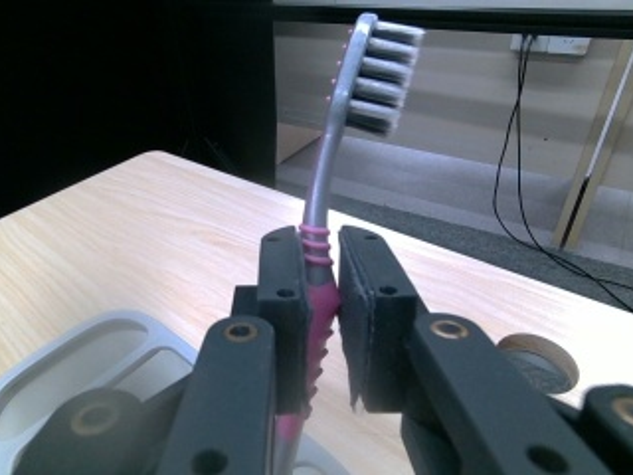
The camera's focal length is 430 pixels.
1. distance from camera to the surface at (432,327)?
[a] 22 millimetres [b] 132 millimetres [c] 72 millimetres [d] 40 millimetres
c
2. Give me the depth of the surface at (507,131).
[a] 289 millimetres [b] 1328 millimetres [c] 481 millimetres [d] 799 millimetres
b
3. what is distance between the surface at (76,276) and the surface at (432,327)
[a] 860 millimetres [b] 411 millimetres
b
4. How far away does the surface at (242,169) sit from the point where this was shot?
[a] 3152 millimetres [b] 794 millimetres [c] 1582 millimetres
c
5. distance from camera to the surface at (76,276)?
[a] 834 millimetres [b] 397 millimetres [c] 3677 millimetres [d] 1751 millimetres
b
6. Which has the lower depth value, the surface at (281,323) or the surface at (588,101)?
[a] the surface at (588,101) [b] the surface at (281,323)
b
